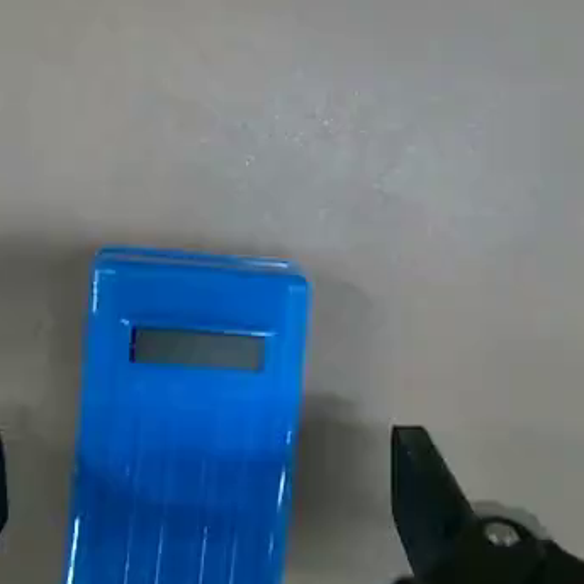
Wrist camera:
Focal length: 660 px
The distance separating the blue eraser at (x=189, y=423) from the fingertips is 0.6 cm.
